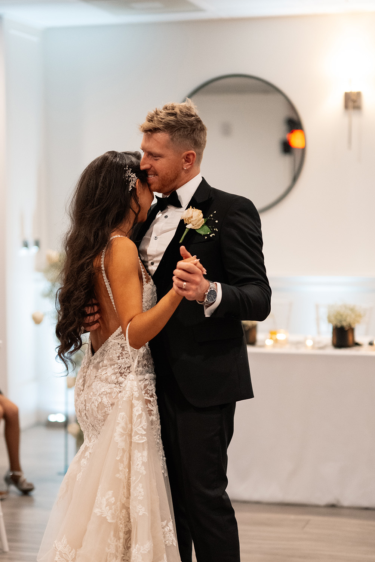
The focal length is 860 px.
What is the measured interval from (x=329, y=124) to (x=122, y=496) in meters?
4.45

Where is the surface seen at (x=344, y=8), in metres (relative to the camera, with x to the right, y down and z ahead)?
(1.08, -1.88, 6.09)

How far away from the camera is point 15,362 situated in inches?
250

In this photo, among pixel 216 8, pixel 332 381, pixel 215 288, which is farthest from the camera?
pixel 216 8

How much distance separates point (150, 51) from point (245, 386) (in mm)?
4591

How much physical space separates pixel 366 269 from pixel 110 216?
4080 mm

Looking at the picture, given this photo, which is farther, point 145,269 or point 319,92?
point 319,92

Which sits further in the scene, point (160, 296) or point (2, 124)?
point (2, 124)

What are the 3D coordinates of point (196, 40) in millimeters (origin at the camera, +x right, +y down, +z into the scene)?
(68, -1802, 6580)

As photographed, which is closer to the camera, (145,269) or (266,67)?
(145,269)

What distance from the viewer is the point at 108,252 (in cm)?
253

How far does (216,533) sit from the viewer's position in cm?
257

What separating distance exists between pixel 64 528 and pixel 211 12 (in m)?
4.58

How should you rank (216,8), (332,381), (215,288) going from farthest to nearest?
(216,8), (332,381), (215,288)

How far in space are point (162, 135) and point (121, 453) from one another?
0.95 m

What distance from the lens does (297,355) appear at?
4.52m

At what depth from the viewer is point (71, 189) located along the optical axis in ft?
22.2

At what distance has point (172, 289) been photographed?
235 cm

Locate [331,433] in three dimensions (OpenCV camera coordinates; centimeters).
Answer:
(75, 80, 445)

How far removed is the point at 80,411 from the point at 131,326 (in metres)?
0.41

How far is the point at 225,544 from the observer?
2.59 meters

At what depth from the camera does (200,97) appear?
6.59 meters

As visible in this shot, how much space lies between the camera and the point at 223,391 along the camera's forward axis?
8.41 ft
